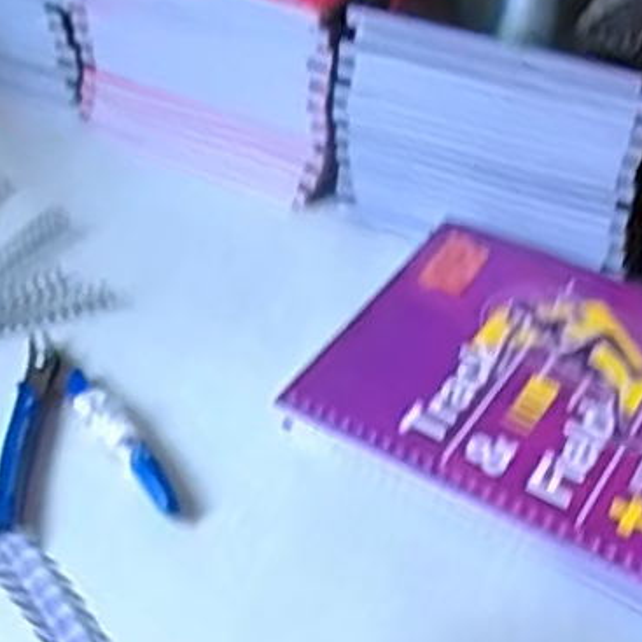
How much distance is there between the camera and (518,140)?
0.520m

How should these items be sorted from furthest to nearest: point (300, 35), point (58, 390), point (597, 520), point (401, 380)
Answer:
point (300, 35)
point (58, 390)
point (401, 380)
point (597, 520)

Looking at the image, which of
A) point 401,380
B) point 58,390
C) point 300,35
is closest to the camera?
point 401,380

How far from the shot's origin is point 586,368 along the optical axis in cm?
45.1

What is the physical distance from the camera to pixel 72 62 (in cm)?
65.0

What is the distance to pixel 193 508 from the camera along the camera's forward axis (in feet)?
1.476

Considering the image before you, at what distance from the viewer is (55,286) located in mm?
552

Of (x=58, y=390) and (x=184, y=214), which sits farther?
(x=184, y=214)

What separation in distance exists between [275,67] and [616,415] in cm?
25.9

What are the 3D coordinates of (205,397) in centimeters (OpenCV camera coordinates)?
(-5.3, 3.6, 50.4)

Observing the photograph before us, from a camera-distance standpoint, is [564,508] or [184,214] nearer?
[564,508]

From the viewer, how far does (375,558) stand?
16.88 inches

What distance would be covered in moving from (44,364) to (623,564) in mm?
276

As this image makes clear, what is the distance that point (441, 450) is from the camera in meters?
0.424

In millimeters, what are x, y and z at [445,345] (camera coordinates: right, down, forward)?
(53, 11, 463)

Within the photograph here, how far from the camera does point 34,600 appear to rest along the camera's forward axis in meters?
0.253

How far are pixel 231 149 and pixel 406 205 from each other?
11.1 cm

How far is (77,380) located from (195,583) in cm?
12.0

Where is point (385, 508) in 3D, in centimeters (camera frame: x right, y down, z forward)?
(2.7, 7.7, 44.2)

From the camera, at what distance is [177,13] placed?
1.902 feet

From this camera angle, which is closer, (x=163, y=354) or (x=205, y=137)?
(x=163, y=354)

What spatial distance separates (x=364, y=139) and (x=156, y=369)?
15.8 centimetres

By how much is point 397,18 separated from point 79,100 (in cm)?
22.5
